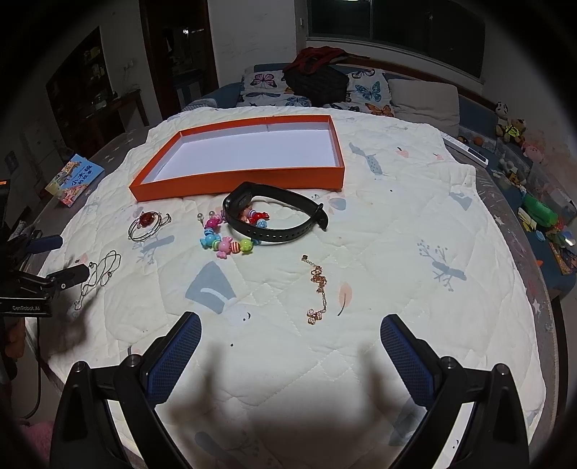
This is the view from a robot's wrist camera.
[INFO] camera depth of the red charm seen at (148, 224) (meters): 0.238
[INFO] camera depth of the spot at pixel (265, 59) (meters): 1.394
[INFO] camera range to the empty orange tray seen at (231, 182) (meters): 0.246
